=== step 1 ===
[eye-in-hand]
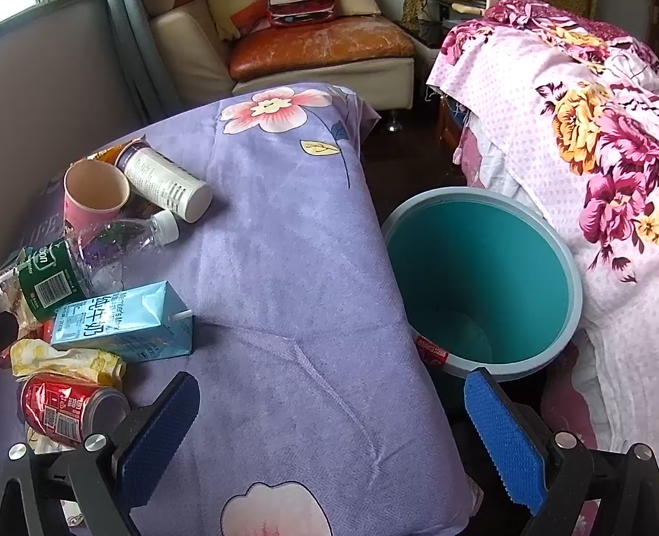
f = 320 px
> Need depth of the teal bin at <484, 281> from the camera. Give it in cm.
I'd say 44.4 centimetres.
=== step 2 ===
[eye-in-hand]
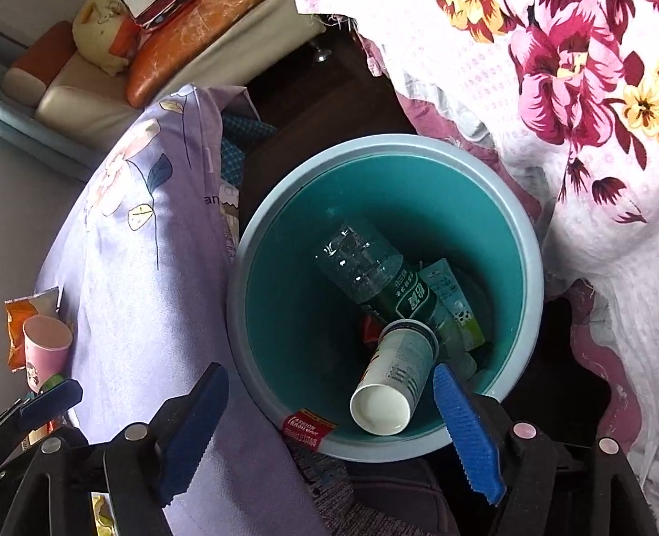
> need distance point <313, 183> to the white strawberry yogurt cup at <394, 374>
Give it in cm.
About 16.8 centimetres apart.
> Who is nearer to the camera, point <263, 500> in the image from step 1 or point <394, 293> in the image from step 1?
Point <263, 500> in the image from step 1, by the look of it.
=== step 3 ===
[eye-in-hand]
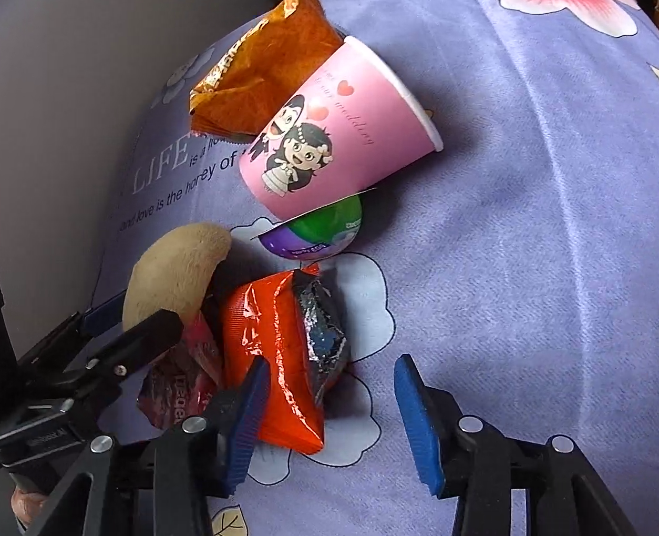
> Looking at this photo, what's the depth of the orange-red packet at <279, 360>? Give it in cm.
Roughly 13.8 centimetres.
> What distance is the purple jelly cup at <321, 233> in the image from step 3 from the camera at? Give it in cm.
It's roughly 14.5 centimetres from the lens.
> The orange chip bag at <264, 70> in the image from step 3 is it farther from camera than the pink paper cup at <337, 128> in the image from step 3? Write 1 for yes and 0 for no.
1
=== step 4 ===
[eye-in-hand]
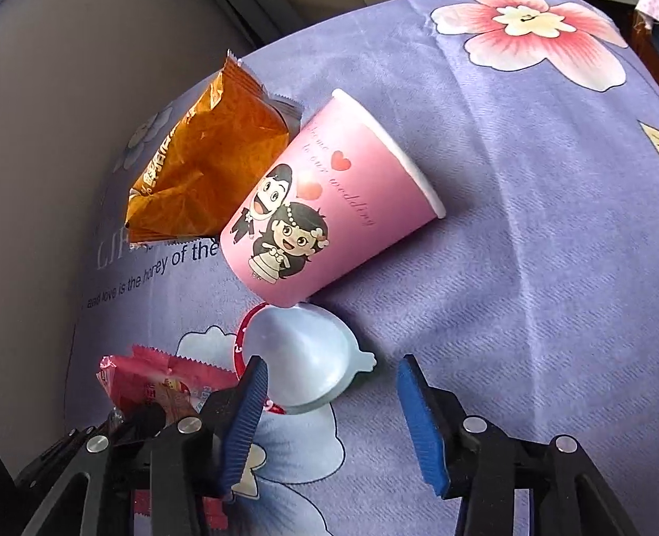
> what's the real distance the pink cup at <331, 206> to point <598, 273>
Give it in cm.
Around 12.5 centimetres, point to point.
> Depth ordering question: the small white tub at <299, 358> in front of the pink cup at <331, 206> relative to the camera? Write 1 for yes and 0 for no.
0
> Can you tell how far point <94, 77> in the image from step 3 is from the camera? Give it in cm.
Close to 33.2 centimetres.
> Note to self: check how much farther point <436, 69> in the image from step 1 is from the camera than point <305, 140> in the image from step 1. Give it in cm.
I'd say 26.9 centimetres.
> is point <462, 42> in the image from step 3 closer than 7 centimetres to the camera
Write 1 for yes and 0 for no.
0
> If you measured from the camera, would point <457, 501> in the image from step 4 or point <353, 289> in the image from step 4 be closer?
point <457, 501> in the image from step 4
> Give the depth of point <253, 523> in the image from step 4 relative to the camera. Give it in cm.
Point <253, 523> in the image from step 4 sits about 14.1 centimetres away.
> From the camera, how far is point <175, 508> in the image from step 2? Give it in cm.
16.6 centimetres from the camera.
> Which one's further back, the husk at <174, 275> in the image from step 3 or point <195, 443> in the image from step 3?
Farther: the husk at <174, 275> in the image from step 3
